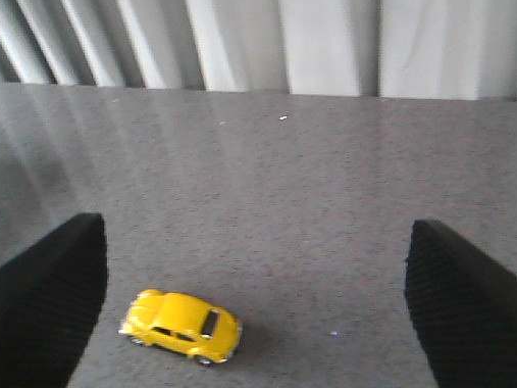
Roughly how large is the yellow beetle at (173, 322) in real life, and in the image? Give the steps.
Actual span ≈ 10.9 cm
Opposite edges: (129, 309), (238, 343)
Apparent span = √((238 − 129)² + (343 − 309)²) = 114 px
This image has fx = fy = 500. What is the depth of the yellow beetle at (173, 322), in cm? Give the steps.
Distance from the camera = focal length × actual span ÷ apparent span = 500 × 10.9 ÷ 114 = 47.8 cm
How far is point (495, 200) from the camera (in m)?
0.551
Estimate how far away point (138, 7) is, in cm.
72.1
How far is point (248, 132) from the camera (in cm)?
69.3
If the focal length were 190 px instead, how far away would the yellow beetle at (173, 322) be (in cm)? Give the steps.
Distance from the camera = focal length × actual span ÷ apparent span = 190 × 10.9 ÷ 114 = 18.2 cm
